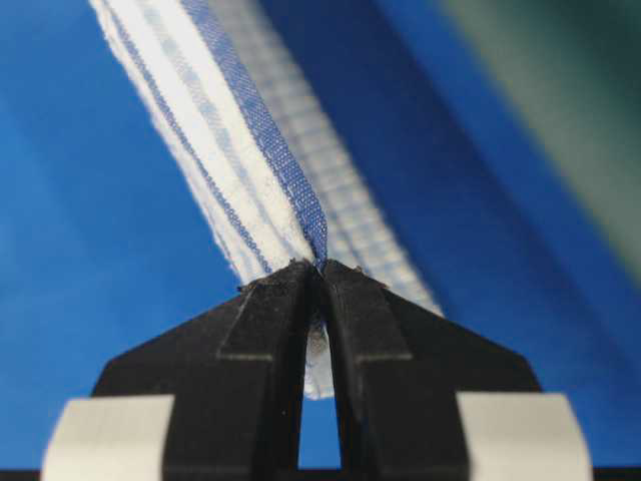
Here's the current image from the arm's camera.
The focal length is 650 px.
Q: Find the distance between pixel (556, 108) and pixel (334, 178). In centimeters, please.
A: about 14.9 cm
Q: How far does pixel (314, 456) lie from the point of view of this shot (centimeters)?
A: about 34.9 cm
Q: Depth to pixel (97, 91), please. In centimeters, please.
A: about 40.5 cm
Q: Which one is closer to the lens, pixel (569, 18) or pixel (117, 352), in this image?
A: pixel (117, 352)
